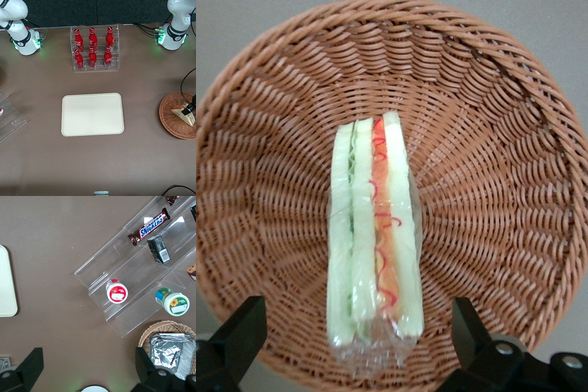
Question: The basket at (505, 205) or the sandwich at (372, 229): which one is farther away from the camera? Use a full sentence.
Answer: Looking at the basket at (505, 205) and the sandwich at (372, 229), the one further back is the basket.

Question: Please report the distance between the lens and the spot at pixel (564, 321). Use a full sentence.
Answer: From where the picture was taken, the spot at pixel (564, 321) is about 11.4 in away.

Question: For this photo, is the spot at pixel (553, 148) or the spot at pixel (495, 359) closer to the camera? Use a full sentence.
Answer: Of the spot at pixel (495, 359) and the spot at pixel (553, 148), the one nearer the lens is the spot at pixel (495, 359).

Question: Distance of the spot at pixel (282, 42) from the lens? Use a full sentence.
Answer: Looking through the camera, the spot at pixel (282, 42) is about 7.9 in away.

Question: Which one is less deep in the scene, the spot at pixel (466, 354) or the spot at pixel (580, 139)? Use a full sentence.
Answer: Measured from the camera, the closer of the spot at pixel (466, 354) and the spot at pixel (580, 139) is the spot at pixel (466, 354).

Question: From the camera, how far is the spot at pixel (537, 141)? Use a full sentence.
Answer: From the lens, the spot at pixel (537, 141) is about 8.7 in away.

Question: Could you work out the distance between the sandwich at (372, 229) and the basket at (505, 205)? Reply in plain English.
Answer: Straight-line distance, the sandwich at (372, 229) to the basket at (505, 205): 5.1 in.

